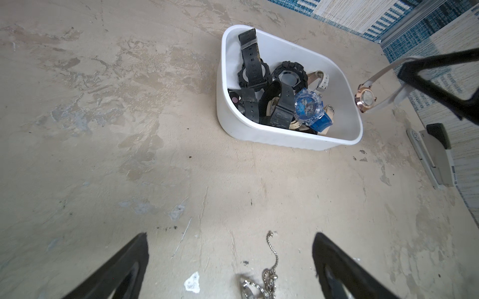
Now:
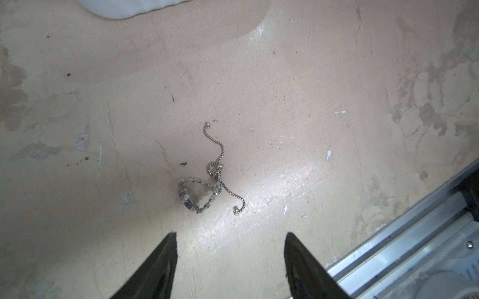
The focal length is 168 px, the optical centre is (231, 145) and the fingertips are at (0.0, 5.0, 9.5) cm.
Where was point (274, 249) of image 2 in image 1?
out of view
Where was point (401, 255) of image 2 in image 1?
out of view
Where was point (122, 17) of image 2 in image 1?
[237, 138]
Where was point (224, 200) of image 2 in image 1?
out of view
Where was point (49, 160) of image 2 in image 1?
[145, 217]
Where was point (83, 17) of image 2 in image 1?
[213, 126]
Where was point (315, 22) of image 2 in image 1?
[341, 186]
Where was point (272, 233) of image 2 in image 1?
out of view
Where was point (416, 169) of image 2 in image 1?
out of view
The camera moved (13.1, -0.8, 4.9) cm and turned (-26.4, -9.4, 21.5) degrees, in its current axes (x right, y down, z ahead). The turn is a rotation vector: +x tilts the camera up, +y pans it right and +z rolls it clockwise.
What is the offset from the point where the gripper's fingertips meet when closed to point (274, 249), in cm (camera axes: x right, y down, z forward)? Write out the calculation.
Match in image 1: out of view, so can't triangulate
Estimated depth ≈ 18.6 cm
Right of the camera ≈ 4.8 cm
Down from the camera ≈ 10.9 cm
From the fingertips = (right, down, depth) - fingertips = (4.8, 10.9, 18.6) - (0.0, 5.0, 9.5) = (4.8, 5.9, 9.1) cm
Between the fingers? no
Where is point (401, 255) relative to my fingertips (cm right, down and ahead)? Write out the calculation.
Match in image 1: out of view, so can't triangulate
Estimated depth ≈ 20.5 cm
Right of the camera ≈ 20.8 cm
Down from the camera ≈ 12.7 cm
From the fingertips = (right, down, depth) - fingertips = (20.8, 12.7, 20.5) - (0.0, 5.0, 9.5) = (20.8, 7.7, 11.0) cm
Between the fingers? no
